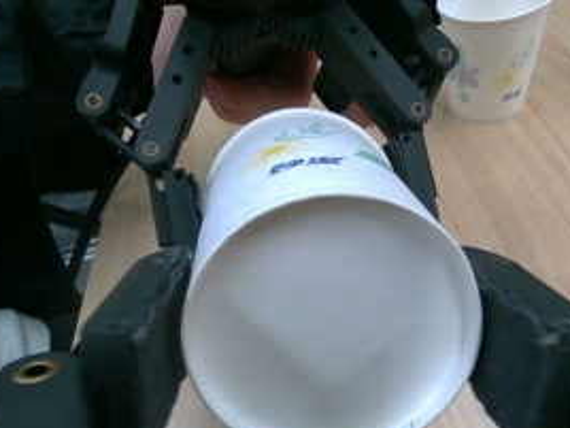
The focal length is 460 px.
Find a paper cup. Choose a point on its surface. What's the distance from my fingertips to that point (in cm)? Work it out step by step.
Where the fingertips would meet: pixel (318, 282), depth: about 11.2 cm
Paper cup: pixel (330, 314), depth: about 8.0 cm
Forward = object depth - fingertip depth = 8.0 - 11.2 = -3.2 cm
Right of the fingertips: about 0.0 cm
Down from the fingertips: about 0.4 cm
Distance = sqrt(forward^2 + right^2 + down^2) = sqrt((-3.2)^2 + 0.0^2 + 0.4^2) = 3.2 cm
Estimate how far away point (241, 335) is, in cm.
8.1
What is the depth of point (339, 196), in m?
0.073
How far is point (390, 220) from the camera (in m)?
0.074
